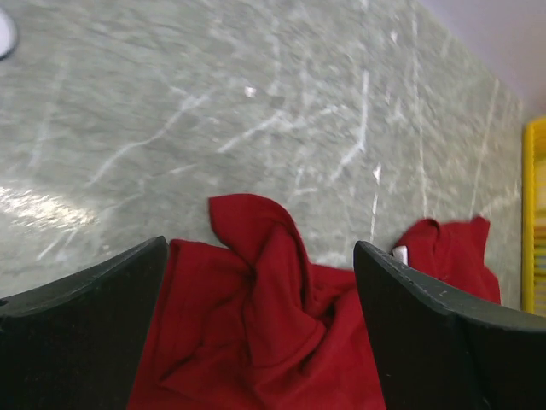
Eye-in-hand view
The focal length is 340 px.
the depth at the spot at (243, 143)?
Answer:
29.7 centimetres
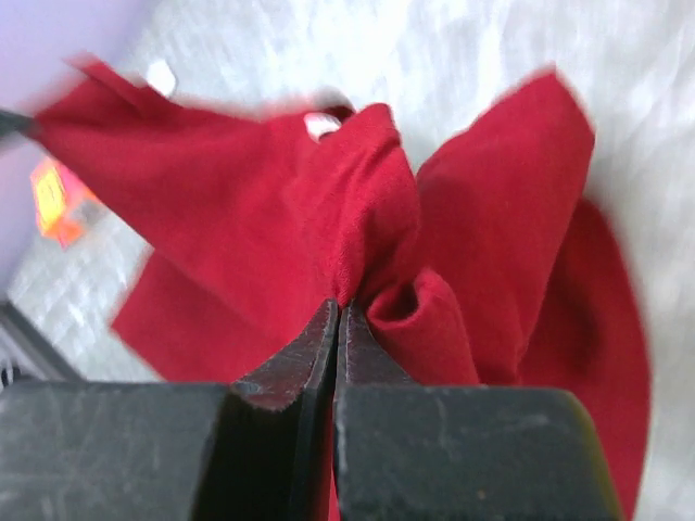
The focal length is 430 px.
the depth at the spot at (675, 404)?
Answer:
24.0 centimetres
